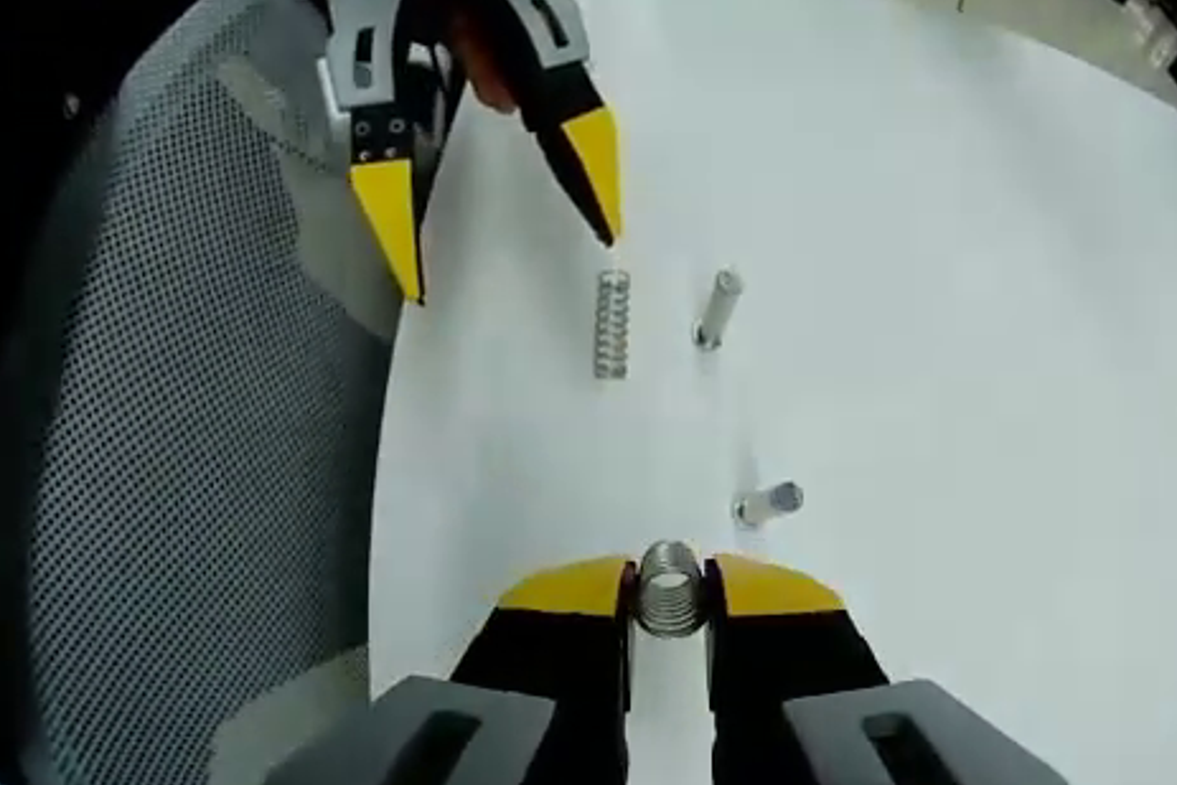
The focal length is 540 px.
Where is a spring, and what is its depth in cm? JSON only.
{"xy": [611, 354], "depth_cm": 25.9}
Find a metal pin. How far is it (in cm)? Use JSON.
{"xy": [728, 285], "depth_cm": 21.3}
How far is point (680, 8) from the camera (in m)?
0.395
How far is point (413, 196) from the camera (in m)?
0.160
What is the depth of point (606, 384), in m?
0.257
